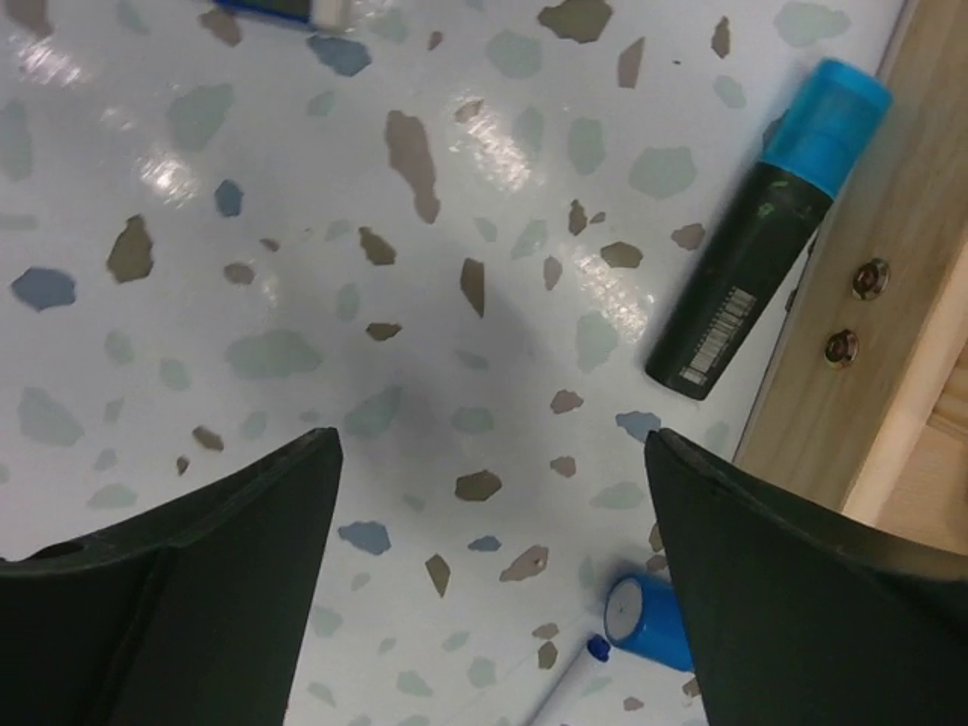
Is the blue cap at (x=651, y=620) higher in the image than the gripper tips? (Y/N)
N
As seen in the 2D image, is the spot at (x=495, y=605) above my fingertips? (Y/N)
N
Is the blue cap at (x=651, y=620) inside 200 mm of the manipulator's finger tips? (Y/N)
Y
